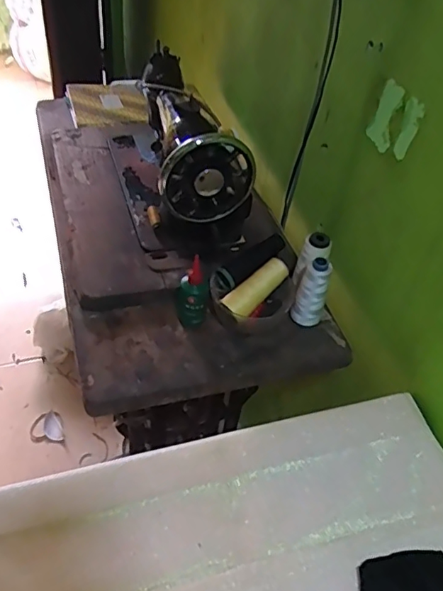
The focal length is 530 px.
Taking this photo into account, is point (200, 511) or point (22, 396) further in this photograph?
point (22, 396)

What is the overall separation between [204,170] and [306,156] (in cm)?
23.7

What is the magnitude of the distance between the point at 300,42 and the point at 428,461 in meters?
0.731

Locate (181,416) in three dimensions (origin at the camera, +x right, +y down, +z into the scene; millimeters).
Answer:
(-84, 253, 1105)

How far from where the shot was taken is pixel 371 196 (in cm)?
76.4

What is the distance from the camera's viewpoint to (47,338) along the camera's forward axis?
1601mm

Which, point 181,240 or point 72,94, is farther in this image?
point 72,94

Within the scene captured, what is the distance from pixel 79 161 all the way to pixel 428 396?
2.465ft

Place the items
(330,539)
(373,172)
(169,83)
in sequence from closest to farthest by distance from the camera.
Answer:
(330,539) → (373,172) → (169,83)

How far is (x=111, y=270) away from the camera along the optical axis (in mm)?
829

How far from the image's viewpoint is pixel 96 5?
2567mm

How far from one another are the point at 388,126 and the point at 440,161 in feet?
0.337

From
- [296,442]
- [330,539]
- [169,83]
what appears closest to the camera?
[330,539]

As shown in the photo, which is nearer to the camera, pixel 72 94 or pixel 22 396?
pixel 72 94

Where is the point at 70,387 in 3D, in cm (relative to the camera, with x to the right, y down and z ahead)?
(-45.2, 27.6, 157.0)

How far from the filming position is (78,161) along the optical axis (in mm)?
1028

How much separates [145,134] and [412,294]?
68.0 centimetres

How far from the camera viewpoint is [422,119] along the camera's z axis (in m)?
0.650

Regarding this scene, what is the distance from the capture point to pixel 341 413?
685mm

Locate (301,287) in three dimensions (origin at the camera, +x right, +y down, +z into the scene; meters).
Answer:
(0.118, -0.011, 0.782)

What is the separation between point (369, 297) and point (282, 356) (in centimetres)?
18.3

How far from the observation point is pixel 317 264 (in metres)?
0.747

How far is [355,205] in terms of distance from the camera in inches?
31.83
